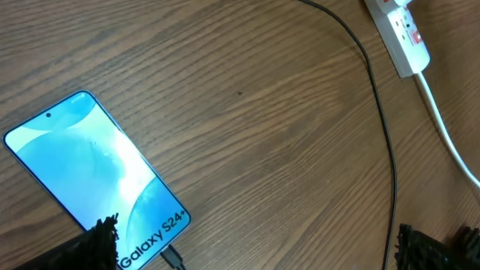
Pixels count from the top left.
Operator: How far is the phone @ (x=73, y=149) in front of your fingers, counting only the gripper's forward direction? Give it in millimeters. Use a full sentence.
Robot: Ignoring sideways offset, the phone is ahead of the fingertips along the gripper's pointing direction by 148 mm.
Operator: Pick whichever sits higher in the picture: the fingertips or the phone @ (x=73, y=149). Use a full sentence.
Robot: In the picture, the phone @ (x=73, y=149) appears higher than the fingertips.
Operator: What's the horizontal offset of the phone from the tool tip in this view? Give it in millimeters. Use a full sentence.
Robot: The lateral move that lines the hand up with the phone is 157 mm left.
